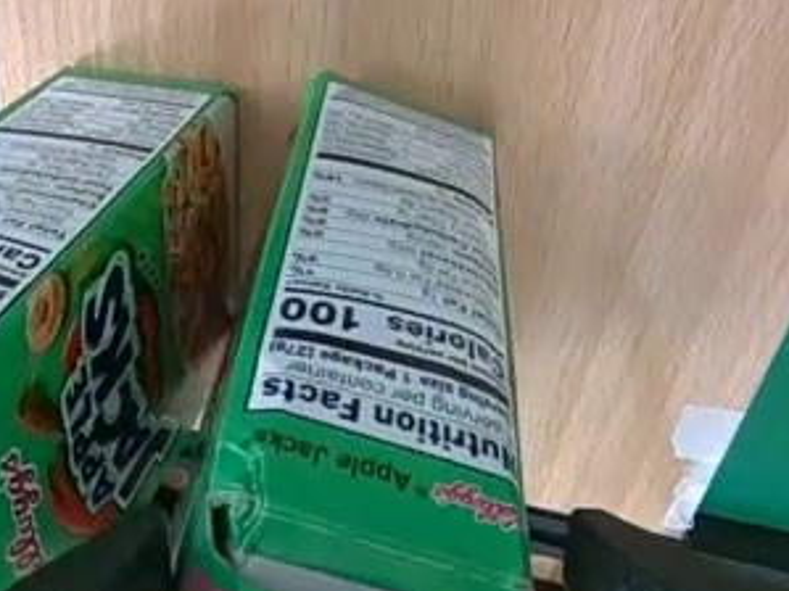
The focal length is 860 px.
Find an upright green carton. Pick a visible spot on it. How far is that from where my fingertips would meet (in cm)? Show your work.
Where the fingertips would meet: pixel (371, 545), depth ≈ 11.0 cm
Upright green carton: pixel (381, 389), depth ≈ 10.6 cm
Forward = object depth - fingertip depth = 10.6 - 11.0 = -0.4 cm
Right of the fingertips ≈ 0.1 cm
Down from the fingertips ≈ -2.0 cm
Straight-line distance = √(forward² + right² + down²) = √((-0.4)² + 0.1² + (-2.0)²) = 2.0 cm
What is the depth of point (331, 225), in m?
0.13
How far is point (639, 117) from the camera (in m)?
0.17
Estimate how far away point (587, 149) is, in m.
0.18
